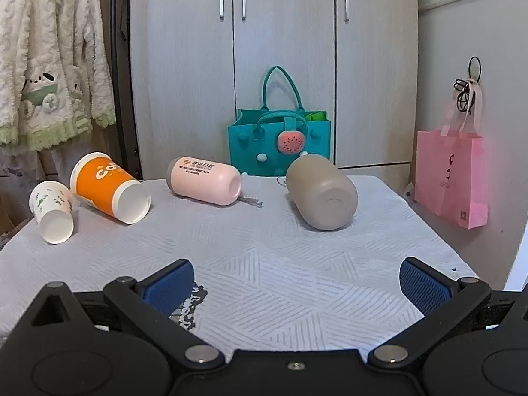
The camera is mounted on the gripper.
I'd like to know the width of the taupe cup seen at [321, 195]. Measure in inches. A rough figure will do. Probably around 3 inches.
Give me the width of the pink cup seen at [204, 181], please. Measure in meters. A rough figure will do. About 0.06 meters.
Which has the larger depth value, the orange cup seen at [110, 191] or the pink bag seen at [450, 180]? It would be the pink bag.
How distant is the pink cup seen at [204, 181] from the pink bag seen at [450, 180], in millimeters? About 770 millimeters.
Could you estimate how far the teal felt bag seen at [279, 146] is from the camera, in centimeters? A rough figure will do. Estimated at 90 centimeters.
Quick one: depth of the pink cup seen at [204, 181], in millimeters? About 451 millimeters.
